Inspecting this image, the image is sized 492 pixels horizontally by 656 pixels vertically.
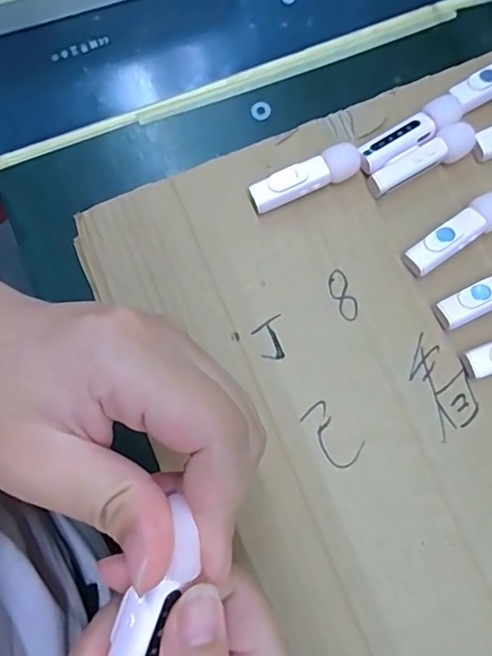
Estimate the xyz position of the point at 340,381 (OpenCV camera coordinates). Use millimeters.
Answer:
(52, 30, 286)

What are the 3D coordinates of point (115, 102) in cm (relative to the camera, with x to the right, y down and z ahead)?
(-9.8, -16.8, 40.5)

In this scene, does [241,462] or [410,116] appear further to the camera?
[410,116]

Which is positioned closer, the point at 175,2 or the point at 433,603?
the point at 433,603

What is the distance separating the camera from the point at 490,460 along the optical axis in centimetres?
27.1

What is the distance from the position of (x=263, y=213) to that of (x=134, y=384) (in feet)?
0.638

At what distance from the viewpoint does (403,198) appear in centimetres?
31.0

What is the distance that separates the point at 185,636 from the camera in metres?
0.142

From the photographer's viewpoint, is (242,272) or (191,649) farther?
(242,272)

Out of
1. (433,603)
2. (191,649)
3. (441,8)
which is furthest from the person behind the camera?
(441,8)

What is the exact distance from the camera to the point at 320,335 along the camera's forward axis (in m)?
0.293

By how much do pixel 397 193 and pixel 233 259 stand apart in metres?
0.104

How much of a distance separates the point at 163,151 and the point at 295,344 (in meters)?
0.197

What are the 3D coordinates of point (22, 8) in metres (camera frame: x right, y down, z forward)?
(-0.166, -0.236, 0.405)

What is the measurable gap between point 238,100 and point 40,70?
15.8 centimetres

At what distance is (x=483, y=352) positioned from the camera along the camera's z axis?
27.3 cm

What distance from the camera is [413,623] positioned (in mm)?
253

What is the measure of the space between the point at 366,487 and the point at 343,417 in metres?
0.038

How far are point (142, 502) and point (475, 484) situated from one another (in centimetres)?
19.7

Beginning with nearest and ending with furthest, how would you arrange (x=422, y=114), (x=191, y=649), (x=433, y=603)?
1. (x=191, y=649)
2. (x=433, y=603)
3. (x=422, y=114)

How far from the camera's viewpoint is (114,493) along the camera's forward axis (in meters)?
0.144

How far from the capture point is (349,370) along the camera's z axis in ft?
0.942

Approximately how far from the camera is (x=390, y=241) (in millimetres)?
303
